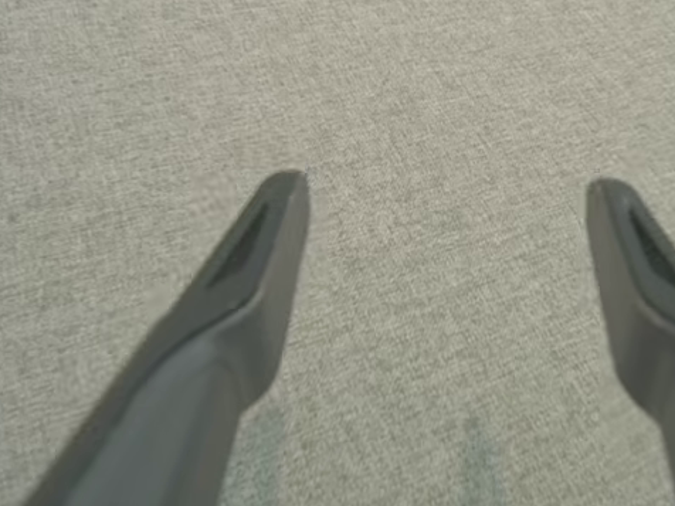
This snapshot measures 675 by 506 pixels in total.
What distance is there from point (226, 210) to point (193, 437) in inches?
4.32

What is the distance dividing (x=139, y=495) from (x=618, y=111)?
0.640 ft

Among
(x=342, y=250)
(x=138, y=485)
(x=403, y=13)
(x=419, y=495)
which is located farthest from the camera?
(x=403, y=13)

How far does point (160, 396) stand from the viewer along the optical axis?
2.93 inches

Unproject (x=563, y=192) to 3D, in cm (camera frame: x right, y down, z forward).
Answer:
(6.5, -1.7, 19.5)

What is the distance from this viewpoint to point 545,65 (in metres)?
0.222

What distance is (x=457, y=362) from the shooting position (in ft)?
0.544

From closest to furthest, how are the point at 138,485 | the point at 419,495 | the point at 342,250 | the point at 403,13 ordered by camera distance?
the point at 138,485
the point at 419,495
the point at 342,250
the point at 403,13

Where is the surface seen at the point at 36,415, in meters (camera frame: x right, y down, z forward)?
(-0.060, 0.032, 0.150)

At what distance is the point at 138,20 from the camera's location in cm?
21.1

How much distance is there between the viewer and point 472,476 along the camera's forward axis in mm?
155

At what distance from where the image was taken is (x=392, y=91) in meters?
0.207

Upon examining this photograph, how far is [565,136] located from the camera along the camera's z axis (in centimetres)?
20.6

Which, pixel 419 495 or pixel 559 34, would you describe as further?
pixel 559 34

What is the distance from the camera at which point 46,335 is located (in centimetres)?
15.9

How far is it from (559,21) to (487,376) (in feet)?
0.460

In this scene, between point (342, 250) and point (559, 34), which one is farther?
point (559, 34)

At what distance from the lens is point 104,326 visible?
0.161 m

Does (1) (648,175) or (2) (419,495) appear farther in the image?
(1) (648,175)

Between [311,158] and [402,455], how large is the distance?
81 millimetres

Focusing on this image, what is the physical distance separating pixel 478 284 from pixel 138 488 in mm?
122

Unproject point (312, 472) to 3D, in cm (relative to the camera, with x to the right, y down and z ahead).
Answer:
(-0.5, 4.5, 15.1)

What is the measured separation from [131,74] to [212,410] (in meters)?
0.147
